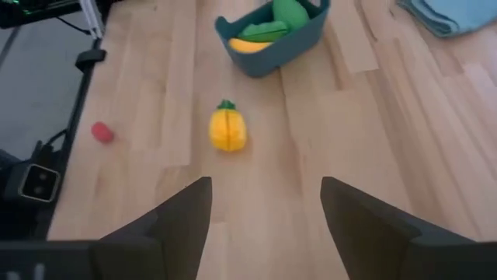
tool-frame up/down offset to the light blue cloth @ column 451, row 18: Up by 94 mm.
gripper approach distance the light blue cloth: 284 mm.
